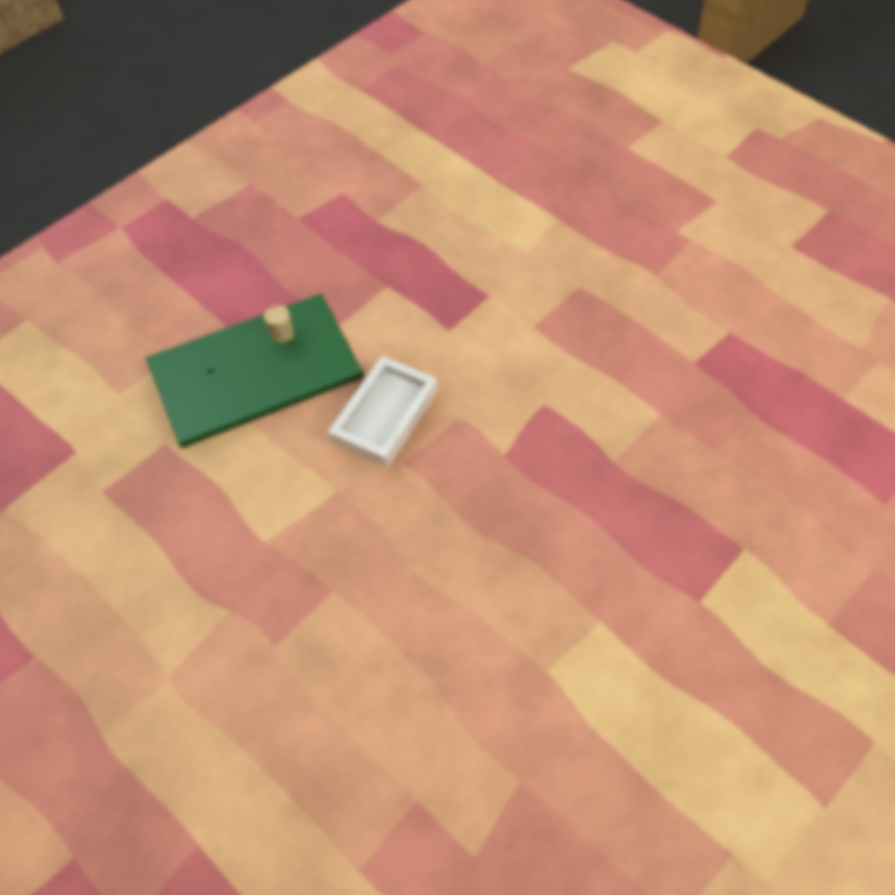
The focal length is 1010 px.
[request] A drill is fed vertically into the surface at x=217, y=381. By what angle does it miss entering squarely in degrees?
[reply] 0 degrees
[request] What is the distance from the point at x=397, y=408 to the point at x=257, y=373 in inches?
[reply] 4.4 in
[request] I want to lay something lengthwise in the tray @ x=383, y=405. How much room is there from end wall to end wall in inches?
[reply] 2.5 in
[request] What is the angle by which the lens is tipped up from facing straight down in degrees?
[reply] 32 degrees
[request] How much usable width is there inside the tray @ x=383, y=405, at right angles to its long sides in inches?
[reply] 1.4 in
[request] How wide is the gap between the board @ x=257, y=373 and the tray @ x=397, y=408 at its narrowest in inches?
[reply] 0.3 in
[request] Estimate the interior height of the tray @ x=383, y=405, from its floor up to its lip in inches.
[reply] 0.4 in
